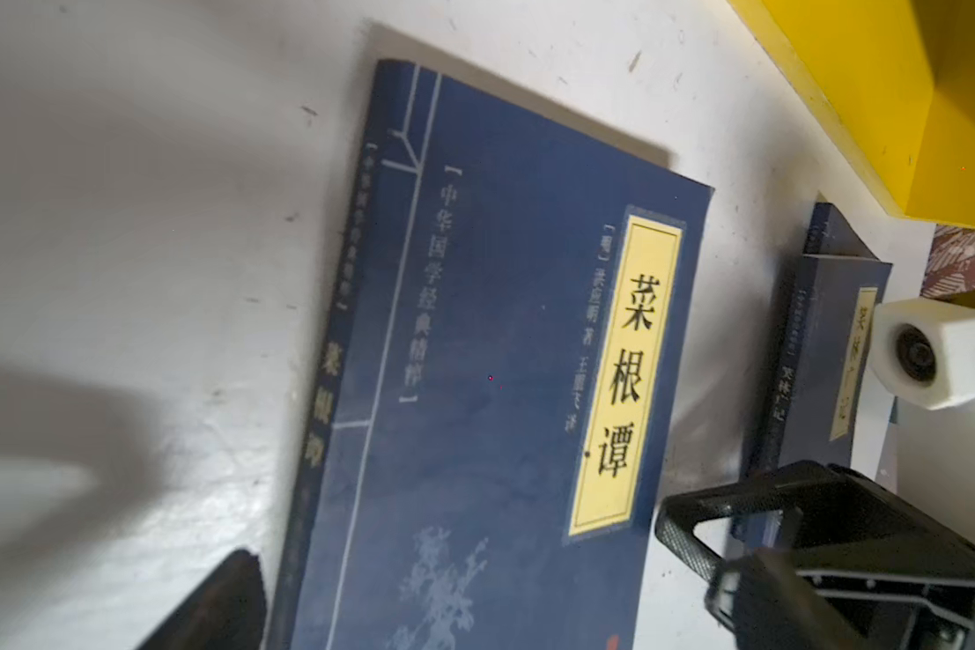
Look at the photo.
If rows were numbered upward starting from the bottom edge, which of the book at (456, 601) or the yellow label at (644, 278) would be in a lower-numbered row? the book
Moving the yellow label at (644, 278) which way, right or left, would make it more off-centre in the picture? right
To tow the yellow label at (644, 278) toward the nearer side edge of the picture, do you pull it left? no
